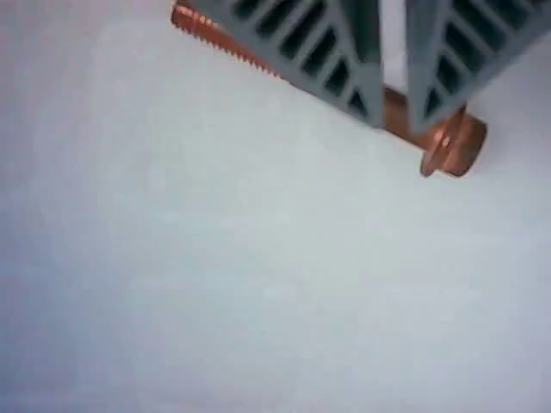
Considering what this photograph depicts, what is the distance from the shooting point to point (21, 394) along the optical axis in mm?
175

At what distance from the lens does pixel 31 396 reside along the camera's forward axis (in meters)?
0.175

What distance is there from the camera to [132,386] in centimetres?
17.6

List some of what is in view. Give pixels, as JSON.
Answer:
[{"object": "bolt", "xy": [449, 144]}]
